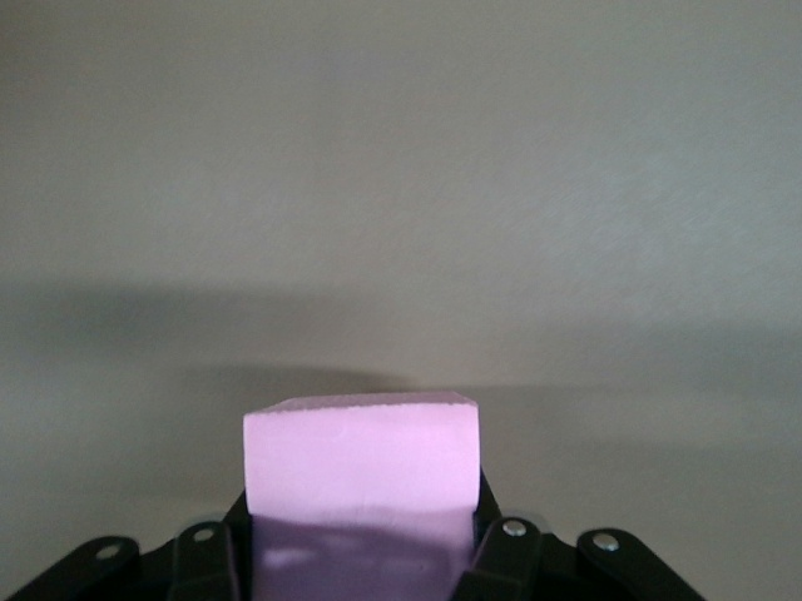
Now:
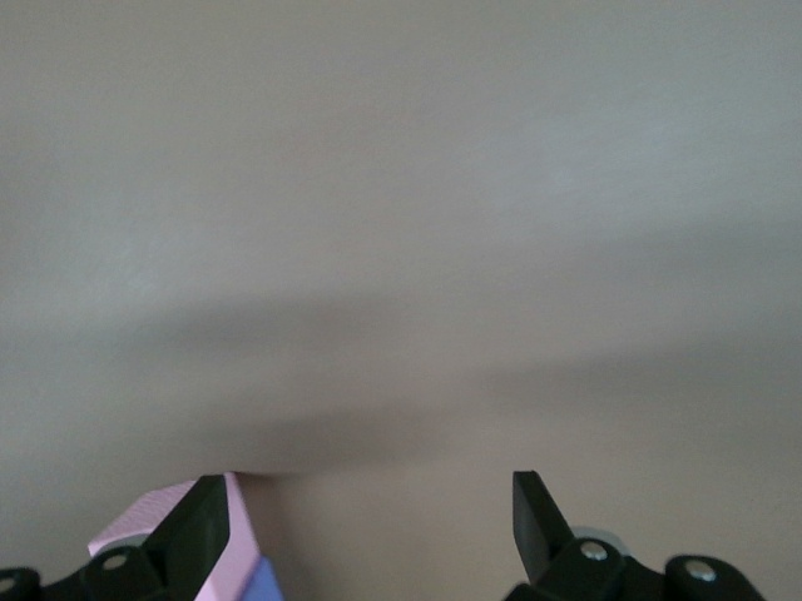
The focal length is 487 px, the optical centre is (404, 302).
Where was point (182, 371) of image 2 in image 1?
[371, 337]
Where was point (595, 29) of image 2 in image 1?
out of view
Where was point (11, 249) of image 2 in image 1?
[184, 121]
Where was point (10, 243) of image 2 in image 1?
[185, 112]
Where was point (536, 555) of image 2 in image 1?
on the gripper
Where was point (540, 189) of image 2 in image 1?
out of view
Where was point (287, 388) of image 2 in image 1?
[509, 391]
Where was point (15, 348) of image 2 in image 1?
[150, 256]
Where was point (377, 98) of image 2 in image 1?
[738, 31]
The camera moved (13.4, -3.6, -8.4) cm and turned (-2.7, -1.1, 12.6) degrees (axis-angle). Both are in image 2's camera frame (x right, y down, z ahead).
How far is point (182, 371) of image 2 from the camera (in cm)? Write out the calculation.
Same point in image 1: (371, 337)
Lens distortion: small
Without the rotation = (371, 337) rotated by (2.7, 1.1, -12.6) degrees = (386, 319)
Shift in x = 386 - 182 = 204 px
Pixels from centre = 386 - 404 = -18 px
Depth = (focal length * move right - pixels from centre * move ahead) / shift = (487 * 13.4 - (-18) * (-8.4)) / 204 = (6525.8 - 151.2) / 204 = 6374.6 / 204 = 31.2 cm
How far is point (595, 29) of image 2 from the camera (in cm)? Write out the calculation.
Same point in image 1: out of view, so can't triangulate
Depth: about 27.5 cm
